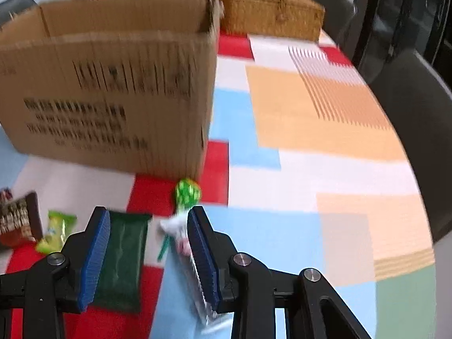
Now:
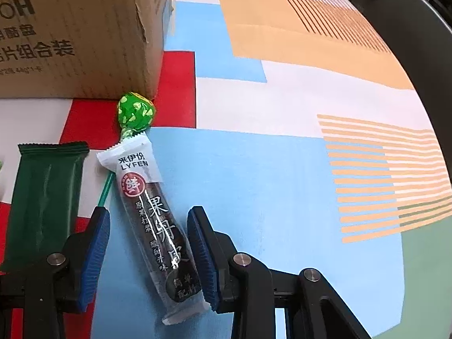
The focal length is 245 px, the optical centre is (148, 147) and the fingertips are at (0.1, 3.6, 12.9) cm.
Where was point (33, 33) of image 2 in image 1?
[120, 130]
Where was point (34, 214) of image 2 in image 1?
[110, 262]
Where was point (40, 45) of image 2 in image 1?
[123, 139]
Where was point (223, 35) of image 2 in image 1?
[250, 125]
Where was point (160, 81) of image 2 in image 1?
[204, 167]
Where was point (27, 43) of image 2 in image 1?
[112, 135]
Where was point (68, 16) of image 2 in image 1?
[152, 127]
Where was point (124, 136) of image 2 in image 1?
[179, 210]
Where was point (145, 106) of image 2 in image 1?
[196, 190]
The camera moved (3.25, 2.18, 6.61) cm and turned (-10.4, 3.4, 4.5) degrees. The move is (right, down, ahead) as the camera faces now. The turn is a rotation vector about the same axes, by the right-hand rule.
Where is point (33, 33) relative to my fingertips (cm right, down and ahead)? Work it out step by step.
Match in image 1: (120, 130)
Lens distortion: too large to triangulate
Estimated depth ~ 12.6 cm
Right of the camera ~ -7.0 cm
Down from the camera ~ -7.0 cm
From the fingertips = (right, down, depth) - fingertips = (-7.0, -7.0, 12.6) - (0.1, 3.6, 12.9) = (-7.1, -10.6, -0.3) cm
Would closing now pinch that exact spot? no
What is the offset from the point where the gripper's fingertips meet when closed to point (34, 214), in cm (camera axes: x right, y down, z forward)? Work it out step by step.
Match in image 1: (110, 262)
Lens distortion: too large to triangulate
Estimated depth ~ 13.2 cm
Right of the camera ~ -6.8 cm
Down from the camera ~ 4.0 cm
From the fingertips = (right, down, depth) - fingertips = (-6.8, 4.0, 13.2) - (0.1, 3.6, 12.9) = (-6.9, 0.4, 0.3) cm
Would closing now pinch that exact spot? no
